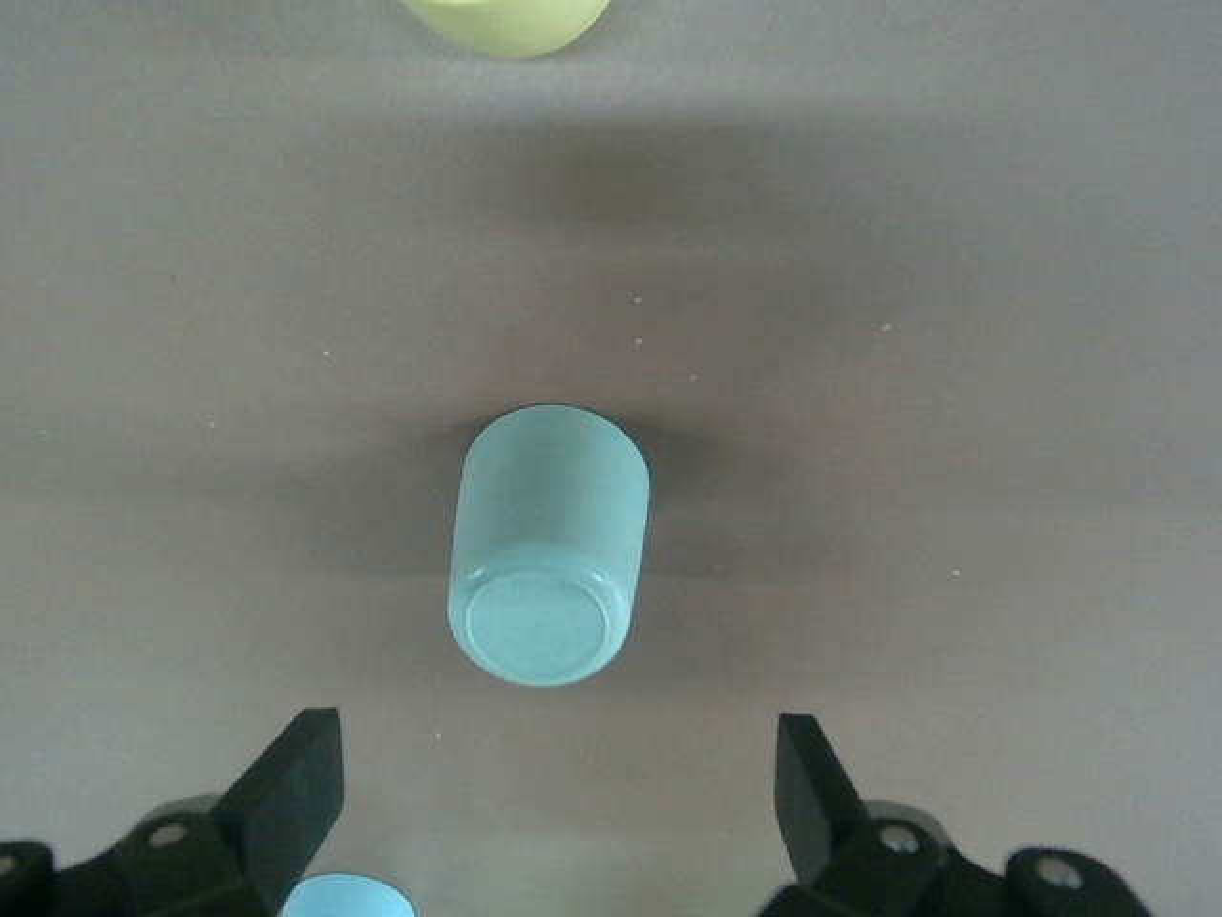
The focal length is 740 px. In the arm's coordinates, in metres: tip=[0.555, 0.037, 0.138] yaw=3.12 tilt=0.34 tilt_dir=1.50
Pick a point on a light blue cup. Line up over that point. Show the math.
Light blue cup: at (554, 495)
Where the gripper would land: (579, 576)
Offset right in the image ≈ -0.009 m
Offset up in the image ≈ 0.011 m
Image right, in the arm's axes = (cos(yaw), sin(yaw)) = (cos(3.12), sin(3.12)) = (-1.000, 0.022)
Image up, in the arm's axes = (-sin(yaw), cos(yaw)) = (-0.022, -1.000)
Move = offset right × image right + offset up × image up = -0.009 × (-1.000, 0.022) + 0.011 × (-0.022, -1.000) = (0.009, -0.011) m
Goal = tip + move = (0.555, 0.037) + (0.009, -0.011) = (0.564, 0.026) m
Distance to move = √(0.009² + (-0.011)²) = 0.014 m
Lined up to begin with (within 0.02 m)? 0.014 < 0.02, so yes
